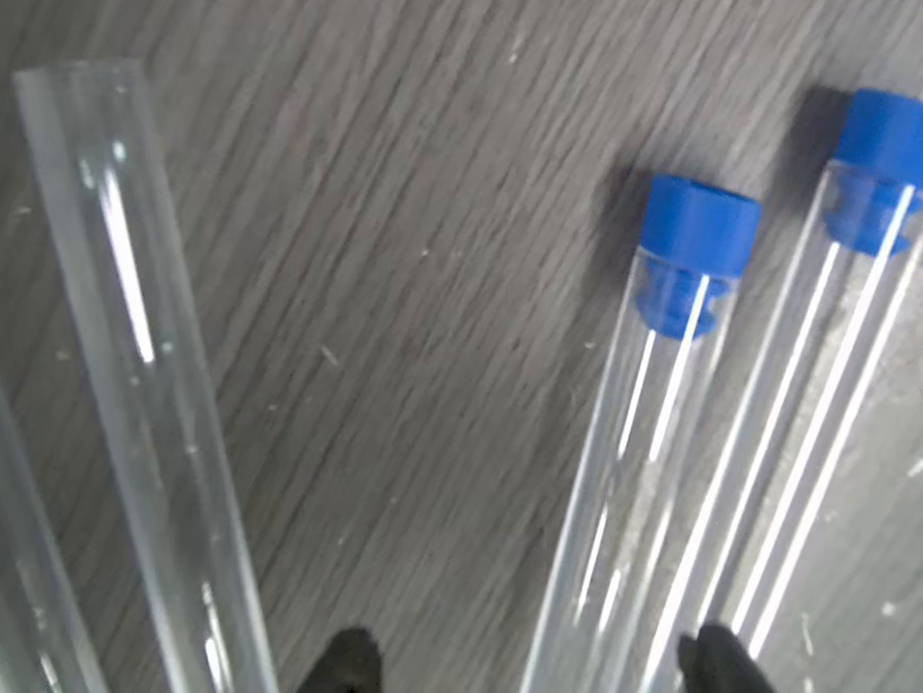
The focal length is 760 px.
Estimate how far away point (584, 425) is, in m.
0.120
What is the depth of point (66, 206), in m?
0.113
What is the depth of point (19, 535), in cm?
12.2
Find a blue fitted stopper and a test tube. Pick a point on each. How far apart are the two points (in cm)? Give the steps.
Blue fitted stopper: pixel (900, 139), depth ≈ 10.1 cm
Test tube: pixel (87, 106), depth ≈ 11.0 cm
Difference across the image ≈ 11.4 cm
Depth difference = 11.0 - 10.1 = 0.9 cm
Total distance = √(difference across the image² + depth difference²) = √(11.4² + 0.9²) = 11.4 cm
